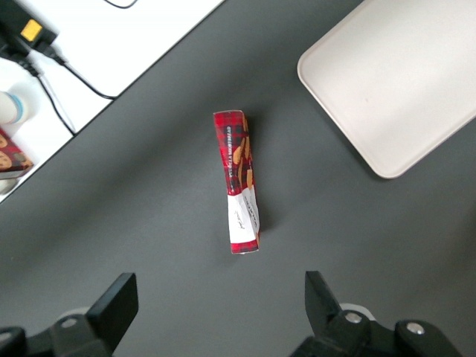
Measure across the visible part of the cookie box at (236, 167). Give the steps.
True size ≈ 21.0 cm
Endpoints: (229, 110), (248, 252)
Apparent size = √((248 − 229)² + (252 − 110)²) = 143 px
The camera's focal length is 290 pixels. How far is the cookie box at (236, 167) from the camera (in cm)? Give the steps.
Distance = focal length × true size / apparent size = 290 × 21.0 / 143 = 42.6 cm
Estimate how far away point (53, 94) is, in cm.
52.4
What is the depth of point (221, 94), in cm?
50.7
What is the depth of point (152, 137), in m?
0.522
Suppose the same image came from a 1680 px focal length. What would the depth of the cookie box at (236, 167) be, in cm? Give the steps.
Distance = focal length × true size / apparent size = 1680 × 21.0 / 143 = 246.7 cm
